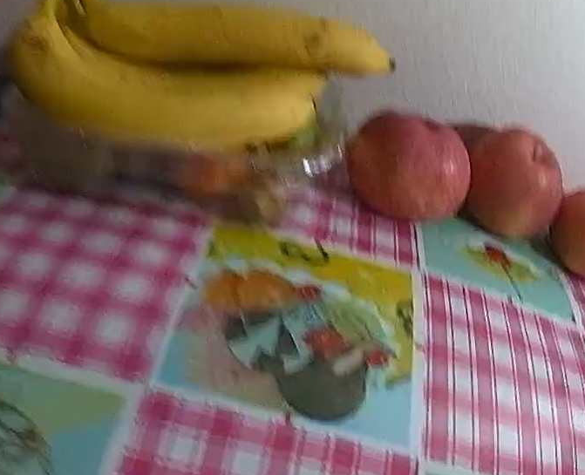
Pixel 336,403 is at a depth of twenty-three centimetres.
In this image, the depth of pixel 323,416 is roughly twenty-two centimetres.
Looking through the camera, pixel 298,147 is about twenty-eight centimetres away.
Along the camera's viewing axis, pixel 568,372 is twenty-eight centimetres out.
